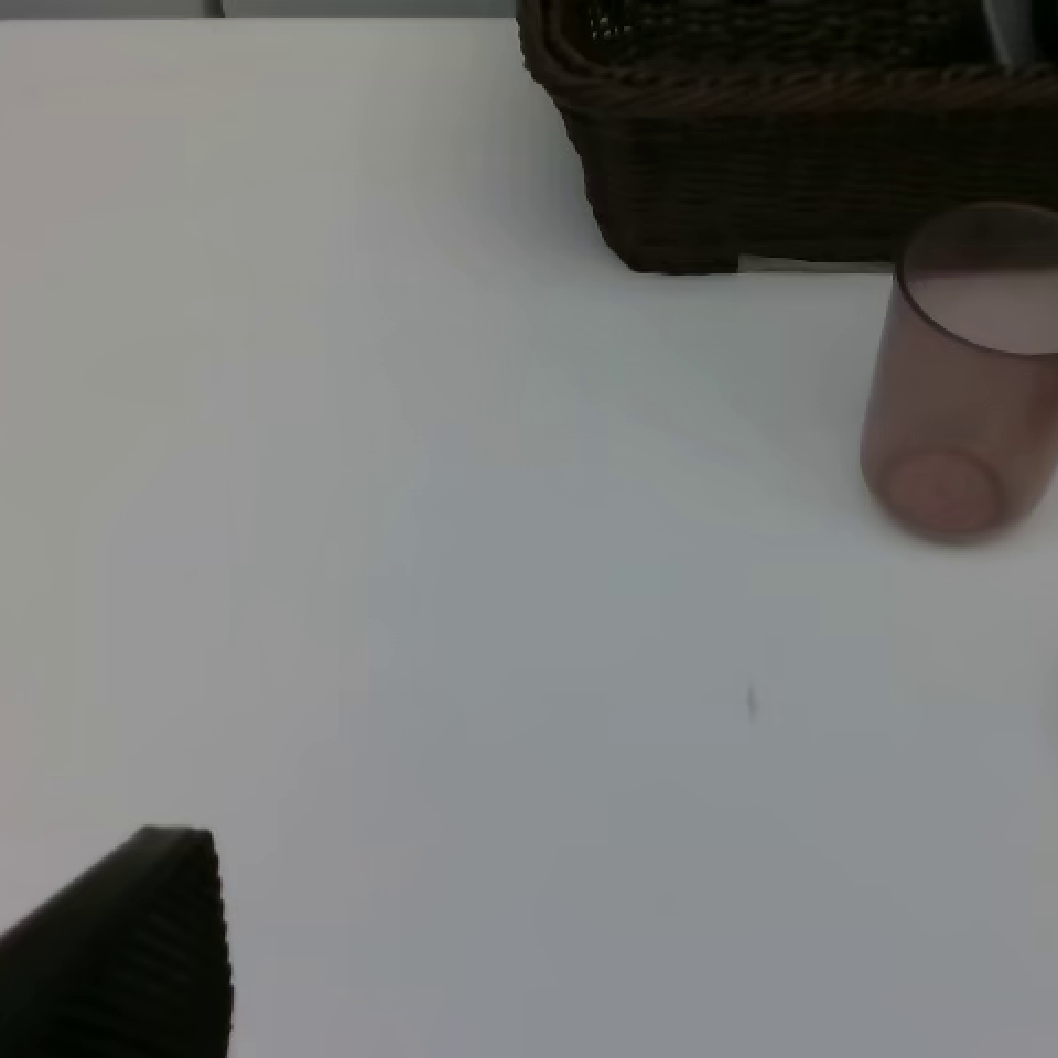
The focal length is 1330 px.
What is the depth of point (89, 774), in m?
0.382
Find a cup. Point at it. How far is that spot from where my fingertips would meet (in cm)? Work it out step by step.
Where the fingertips would meet: at (657, 862), depth ≈ 12.4 cm
Cup: at (995, 366), depth ≈ 36.9 cm
Ahead = object depth − fingertip depth = 36.9 − 12.4 = 24.5 cm
Right of the fingertips ≈ 10.0 cm
Down from the fingertips ≈ -7.7 cm
Distance = √(ahead² + right² + down²) = √(24.5² + 10.0² + (-7.7)²) = 27.6 cm
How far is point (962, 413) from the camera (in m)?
0.389
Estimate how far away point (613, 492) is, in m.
0.456
